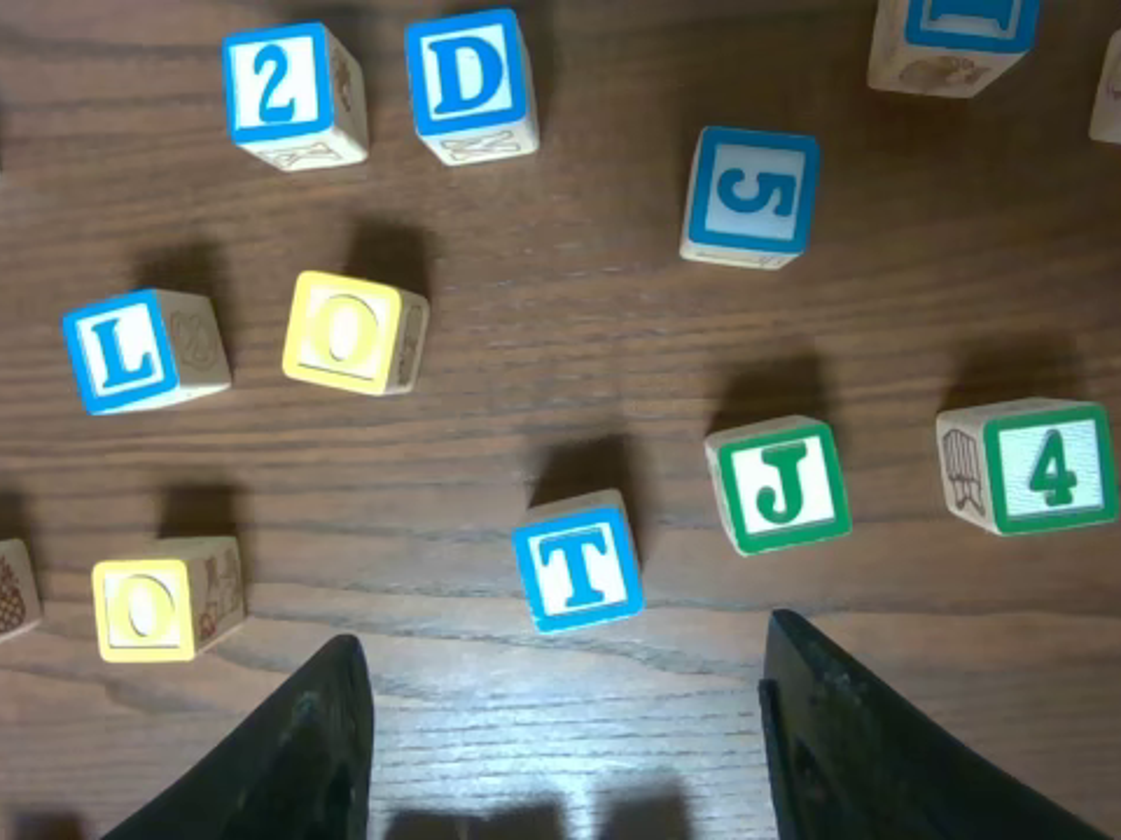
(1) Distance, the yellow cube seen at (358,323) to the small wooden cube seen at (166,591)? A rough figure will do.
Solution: ~10cm
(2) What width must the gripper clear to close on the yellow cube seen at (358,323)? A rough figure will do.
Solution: ~4cm
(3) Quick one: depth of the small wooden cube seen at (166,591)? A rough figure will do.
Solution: ~22cm
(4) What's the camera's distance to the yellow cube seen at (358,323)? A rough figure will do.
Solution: ~21cm
